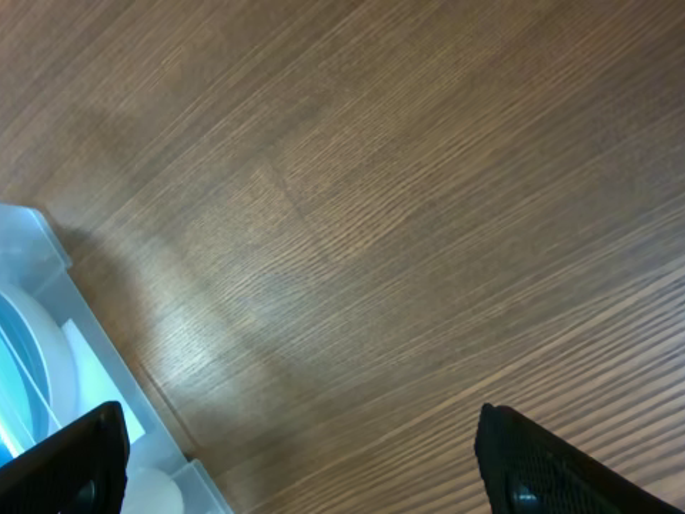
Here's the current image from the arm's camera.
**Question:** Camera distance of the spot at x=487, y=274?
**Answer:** 31.6cm

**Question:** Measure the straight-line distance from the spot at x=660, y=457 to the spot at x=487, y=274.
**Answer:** 15.4cm

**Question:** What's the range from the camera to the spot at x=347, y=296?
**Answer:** 34.0cm

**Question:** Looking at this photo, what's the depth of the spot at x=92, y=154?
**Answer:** 38.4cm

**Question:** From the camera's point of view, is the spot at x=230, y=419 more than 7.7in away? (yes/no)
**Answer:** yes

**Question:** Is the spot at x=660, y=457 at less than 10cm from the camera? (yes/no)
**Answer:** no

